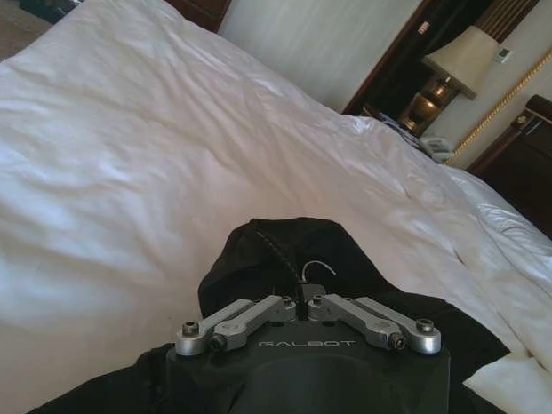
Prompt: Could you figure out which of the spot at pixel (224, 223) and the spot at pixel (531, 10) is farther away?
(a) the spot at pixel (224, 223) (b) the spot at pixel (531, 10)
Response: b

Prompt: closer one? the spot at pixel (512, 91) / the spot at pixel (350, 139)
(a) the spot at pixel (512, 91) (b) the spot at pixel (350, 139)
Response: b

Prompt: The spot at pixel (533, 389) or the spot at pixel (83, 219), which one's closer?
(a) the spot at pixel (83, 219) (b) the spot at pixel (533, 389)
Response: a

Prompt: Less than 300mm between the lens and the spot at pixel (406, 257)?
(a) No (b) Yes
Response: a

